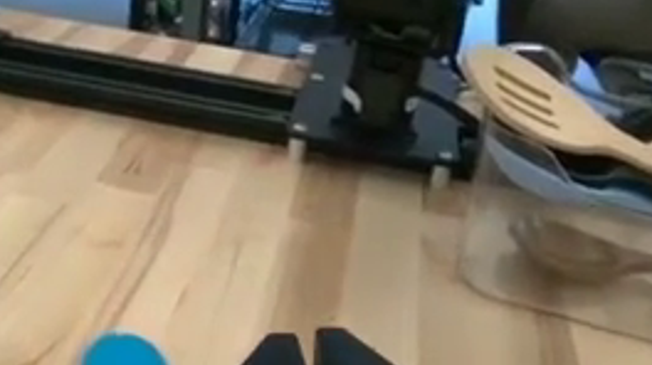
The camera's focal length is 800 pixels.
[request] Distance of the spot at pixel (x=618, y=265) from the lens?
[reply] The camera is 20.6in from the spot at pixel (x=618, y=265).
[request] Check the photo: how much farther is the spot at pixel (x=206, y=67) than the spot at pixel (x=623, y=341)?
[reply] 10.4in behind.
[request] From the camera, how far is the spot at pixel (x=472, y=228)?
[reply] The depth is 21.7in.
[request] Give me the range from the camera to the spot at pixel (x=67, y=151).
[reply] Looks like 22.1in.
[request] Give me the range from the camera to the spot at pixel (x=527, y=77).
[reply] Depth: 18.7in.
[request] Say how far the spot at pixel (x=206, y=67) is from the spot at pixel (x=618, y=265).
[reply] roughly 15.5in
[request] What's the distance to the spot at pixel (x=337, y=267) from the camera position?
[reply] 19.2in, roughly.
